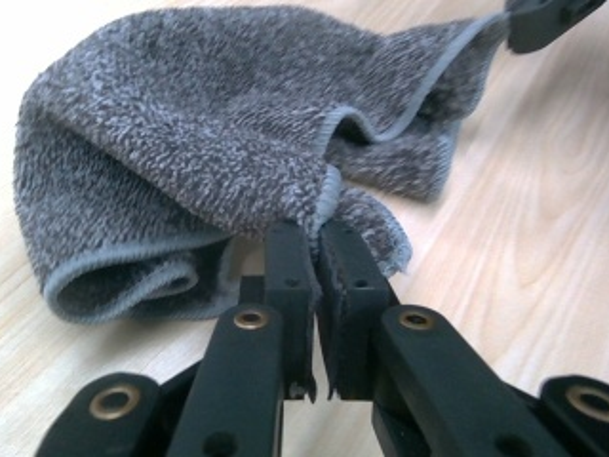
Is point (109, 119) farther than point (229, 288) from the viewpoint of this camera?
No

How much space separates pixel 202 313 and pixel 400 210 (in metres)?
0.100

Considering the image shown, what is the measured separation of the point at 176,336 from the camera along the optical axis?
13.9 centimetres

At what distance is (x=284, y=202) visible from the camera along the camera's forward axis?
105mm

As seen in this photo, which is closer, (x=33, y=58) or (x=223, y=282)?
(x=223, y=282)

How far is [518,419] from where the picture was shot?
5.2 centimetres

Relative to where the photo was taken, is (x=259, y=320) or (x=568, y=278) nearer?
(x=259, y=320)

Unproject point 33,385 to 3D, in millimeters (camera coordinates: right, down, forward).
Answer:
(-87, 50, 124)

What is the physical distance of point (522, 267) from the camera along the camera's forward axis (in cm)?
18.4

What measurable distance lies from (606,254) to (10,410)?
0.242 metres

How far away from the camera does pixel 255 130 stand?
17.0 cm

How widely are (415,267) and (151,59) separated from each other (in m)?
0.133

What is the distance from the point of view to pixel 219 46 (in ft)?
0.573

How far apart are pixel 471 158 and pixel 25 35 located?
25.1 centimetres

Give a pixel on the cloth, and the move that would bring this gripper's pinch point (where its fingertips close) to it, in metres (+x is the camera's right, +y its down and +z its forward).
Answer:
(198, 141), offset (-0.029, -0.032, 0.000)

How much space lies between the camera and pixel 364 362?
0.080 meters

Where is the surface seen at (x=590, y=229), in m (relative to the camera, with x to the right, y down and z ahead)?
(0.132, 0.000, 0.202)

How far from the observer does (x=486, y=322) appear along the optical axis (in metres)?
0.166
